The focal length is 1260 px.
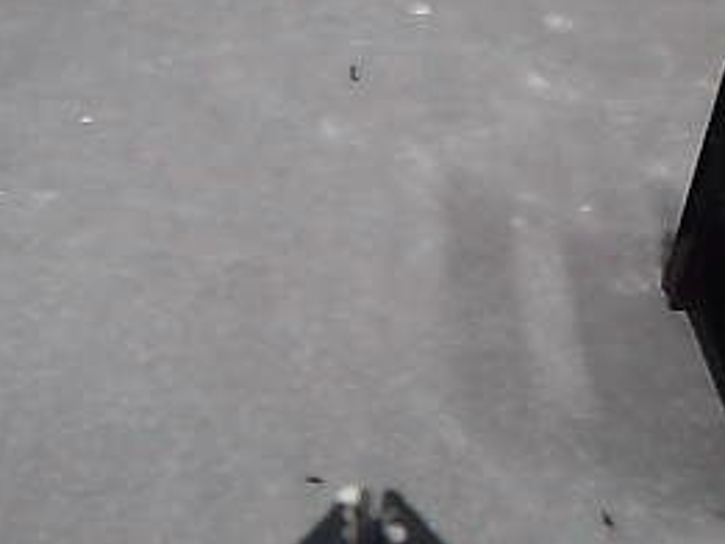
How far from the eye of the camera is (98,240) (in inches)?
15.42

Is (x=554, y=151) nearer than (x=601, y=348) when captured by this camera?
No

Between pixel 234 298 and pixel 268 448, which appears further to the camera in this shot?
pixel 234 298

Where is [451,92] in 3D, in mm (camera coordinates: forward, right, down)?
(511, 36, -73)

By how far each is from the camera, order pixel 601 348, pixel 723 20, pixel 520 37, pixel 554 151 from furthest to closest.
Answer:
pixel 723 20 → pixel 520 37 → pixel 554 151 → pixel 601 348

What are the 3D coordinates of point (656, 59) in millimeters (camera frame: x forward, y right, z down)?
(566, 132, -96)

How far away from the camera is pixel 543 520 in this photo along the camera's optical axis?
0.308 m

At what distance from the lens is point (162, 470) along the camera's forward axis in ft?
1.008

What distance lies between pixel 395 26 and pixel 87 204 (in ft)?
0.683

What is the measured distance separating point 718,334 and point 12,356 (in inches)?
7.87

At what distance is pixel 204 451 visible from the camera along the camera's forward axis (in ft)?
1.033

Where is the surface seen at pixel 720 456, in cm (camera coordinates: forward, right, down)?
(33.6, 9.6, 4.9)

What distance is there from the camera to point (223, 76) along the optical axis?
1.653 ft

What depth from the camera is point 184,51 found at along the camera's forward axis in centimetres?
51.8

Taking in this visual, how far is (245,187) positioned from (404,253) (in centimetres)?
6.3

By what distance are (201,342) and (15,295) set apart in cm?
5.7

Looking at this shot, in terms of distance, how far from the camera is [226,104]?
18.98 inches

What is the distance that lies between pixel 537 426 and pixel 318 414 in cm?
5.9

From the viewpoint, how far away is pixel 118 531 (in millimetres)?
289

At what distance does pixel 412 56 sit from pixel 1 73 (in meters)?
0.170

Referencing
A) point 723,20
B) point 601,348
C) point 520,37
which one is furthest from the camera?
point 723,20

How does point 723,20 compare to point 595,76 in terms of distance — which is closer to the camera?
point 595,76

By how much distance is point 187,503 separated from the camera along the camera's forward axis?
0.981 ft
